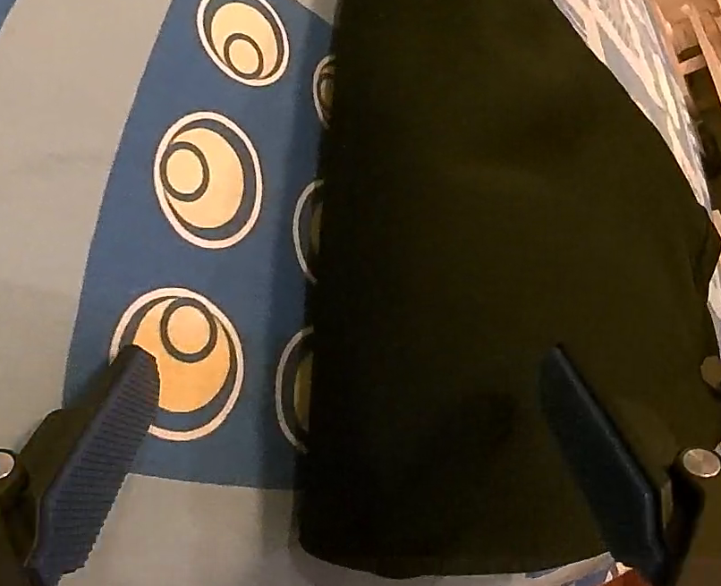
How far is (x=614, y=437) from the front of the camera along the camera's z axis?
0.282ft

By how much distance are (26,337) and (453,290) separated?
0.104m

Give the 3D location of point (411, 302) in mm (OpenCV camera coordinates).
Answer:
(13, 3, 140)

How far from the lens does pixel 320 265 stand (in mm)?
152

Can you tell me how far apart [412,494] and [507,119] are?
119 mm

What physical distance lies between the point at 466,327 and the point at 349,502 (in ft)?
0.176

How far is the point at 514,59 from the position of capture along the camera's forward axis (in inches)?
6.89

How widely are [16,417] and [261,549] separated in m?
0.068

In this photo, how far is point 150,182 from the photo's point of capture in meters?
0.124

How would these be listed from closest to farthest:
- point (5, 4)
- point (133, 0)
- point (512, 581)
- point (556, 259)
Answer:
1. point (5, 4)
2. point (133, 0)
3. point (556, 259)
4. point (512, 581)

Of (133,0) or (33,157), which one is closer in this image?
(33,157)

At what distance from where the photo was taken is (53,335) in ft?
0.333

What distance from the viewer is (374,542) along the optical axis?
12.4 cm

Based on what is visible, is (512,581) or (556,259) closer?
(556,259)

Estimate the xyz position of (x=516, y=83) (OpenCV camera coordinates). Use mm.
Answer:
(54, -70, 173)

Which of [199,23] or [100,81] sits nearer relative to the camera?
[100,81]

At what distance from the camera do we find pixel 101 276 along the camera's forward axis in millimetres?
112

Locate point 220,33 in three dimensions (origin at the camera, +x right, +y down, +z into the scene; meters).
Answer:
(-0.042, -0.076, 0.146)

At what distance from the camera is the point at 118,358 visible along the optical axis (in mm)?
102

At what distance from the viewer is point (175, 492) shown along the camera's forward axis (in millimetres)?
114

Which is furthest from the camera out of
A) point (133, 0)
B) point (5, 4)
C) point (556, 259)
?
point (556, 259)

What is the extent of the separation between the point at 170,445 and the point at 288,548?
4.4cm

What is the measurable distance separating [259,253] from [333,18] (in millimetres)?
102
